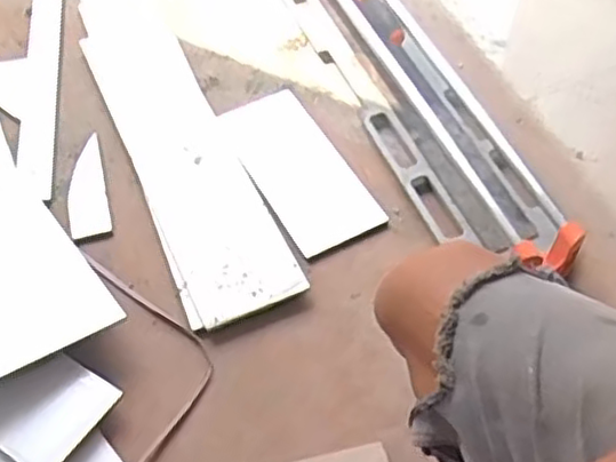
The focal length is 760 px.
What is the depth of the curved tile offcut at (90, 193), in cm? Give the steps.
Edge pixels: (92, 133), (108, 235)
Actual size ≈ 12.4 cm
Size in the image = √((108 - 92)² + (235 - 133)²) = 103 px
Depth = focal length × actual size / size in the image = 760 × 12.4 / 103 = 91.5 cm
